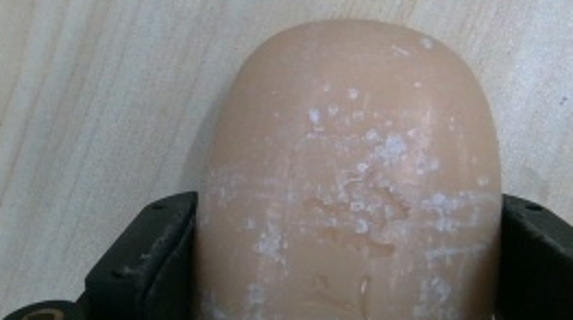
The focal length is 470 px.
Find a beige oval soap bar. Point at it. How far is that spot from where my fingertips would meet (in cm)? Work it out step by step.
Where the fingertips would meet: pixel (338, 227), depth ≈ 11.4 cm
Beige oval soap bar: pixel (351, 201), depth ≈ 7.2 cm
Forward = object depth - fingertip depth = 7.2 - 11.4 = -4.2 cm
Right of the fingertips ≈ -0.2 cm
Down from the fingertips ≈ -0.7 cm
Distance = sqrt(forward^2 + right^2 + down^2) = sqrt((-4.2)^2 + (-0.2)^2 + (-0.7)^2) = 4.3 cm
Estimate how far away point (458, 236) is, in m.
0.07
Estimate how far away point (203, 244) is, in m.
0.08
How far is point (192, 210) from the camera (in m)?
0.09
